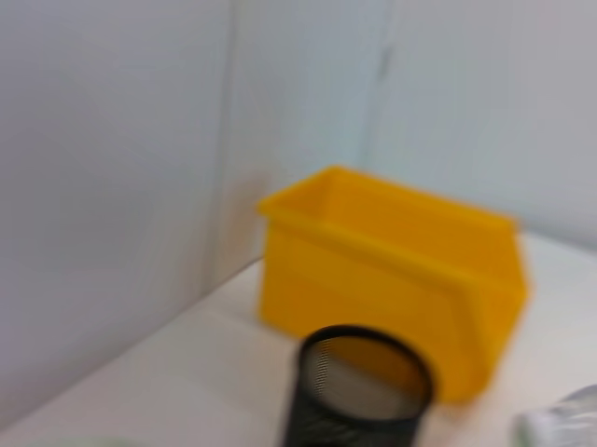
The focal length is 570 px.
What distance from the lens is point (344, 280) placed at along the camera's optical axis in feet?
1.488

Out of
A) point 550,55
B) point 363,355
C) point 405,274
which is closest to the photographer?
point 363,355

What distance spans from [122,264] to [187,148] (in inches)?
3.92

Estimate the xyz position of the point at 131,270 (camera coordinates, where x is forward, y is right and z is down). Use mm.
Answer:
(422, -119, 33)

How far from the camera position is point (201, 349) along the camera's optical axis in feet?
1.534

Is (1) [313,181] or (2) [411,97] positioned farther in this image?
(2) [411,97]

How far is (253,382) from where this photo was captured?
440 mm

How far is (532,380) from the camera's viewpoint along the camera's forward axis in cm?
47.9

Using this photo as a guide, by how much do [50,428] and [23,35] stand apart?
251 millimetres

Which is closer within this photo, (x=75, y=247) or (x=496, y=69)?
(x=75, y=247)

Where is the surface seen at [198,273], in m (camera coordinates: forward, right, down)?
(0.506, -0.084, 0.042)

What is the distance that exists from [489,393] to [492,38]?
484 millimetres

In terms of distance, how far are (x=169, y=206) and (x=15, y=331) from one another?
0.139 metres

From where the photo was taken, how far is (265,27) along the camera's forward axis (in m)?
0.472

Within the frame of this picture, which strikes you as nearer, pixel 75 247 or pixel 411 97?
pixel 75 247

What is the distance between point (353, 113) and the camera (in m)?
0.718

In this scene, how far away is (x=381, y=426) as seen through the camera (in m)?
0.289

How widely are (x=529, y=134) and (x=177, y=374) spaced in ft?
1.874

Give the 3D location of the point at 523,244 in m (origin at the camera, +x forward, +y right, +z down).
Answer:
(0.709, 0.287, 0.023)

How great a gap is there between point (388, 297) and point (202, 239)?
167 millimetres

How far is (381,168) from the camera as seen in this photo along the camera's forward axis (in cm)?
86.8

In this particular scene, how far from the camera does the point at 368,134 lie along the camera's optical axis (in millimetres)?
801

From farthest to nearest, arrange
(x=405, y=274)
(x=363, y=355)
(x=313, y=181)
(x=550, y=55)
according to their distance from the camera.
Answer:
(x=550, y=55) → (x=313, y=181) → (x=405, y=274) → (x=363, y=355)
